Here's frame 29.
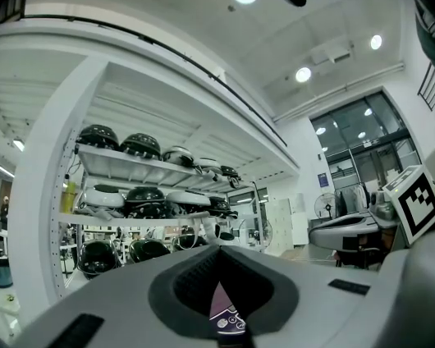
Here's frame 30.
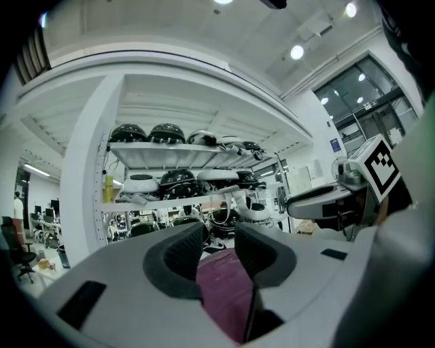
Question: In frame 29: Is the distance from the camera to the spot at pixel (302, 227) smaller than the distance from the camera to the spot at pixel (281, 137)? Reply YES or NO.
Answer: YES

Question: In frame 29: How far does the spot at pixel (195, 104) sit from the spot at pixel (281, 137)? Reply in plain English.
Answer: As the crow flies, the spot at pixel (281, 137) to the spot at pixel (195, 104) is 4.63 m.

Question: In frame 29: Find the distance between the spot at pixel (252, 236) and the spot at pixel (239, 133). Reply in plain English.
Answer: The distance of the spot at pixel (252, 236) from the spot at pixel (239, 133) is about 4.33 m.

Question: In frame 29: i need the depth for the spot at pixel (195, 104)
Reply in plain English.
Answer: The spot at pixel (195, 104) sits 1.32 m from the camera.

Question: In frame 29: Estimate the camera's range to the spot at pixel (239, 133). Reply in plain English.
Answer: In camera coordinates, the spot at pixel (239, 133) has a depth of 1.88 m.

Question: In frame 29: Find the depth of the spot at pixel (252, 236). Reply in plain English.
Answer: The z-distance from the camera to the spot at pixel (252, 236) is 4.60 m.

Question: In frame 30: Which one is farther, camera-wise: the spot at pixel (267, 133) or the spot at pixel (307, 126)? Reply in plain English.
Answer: Between the spot at pixel (267, 133) and the spot at pixel (307, 126), the greater distance from the camera belongs to the spot at pixel (307, 126).

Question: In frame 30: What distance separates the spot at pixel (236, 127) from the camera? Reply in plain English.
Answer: The distance between the lens and the spot at pixel (236, 127) is 2.30 m.

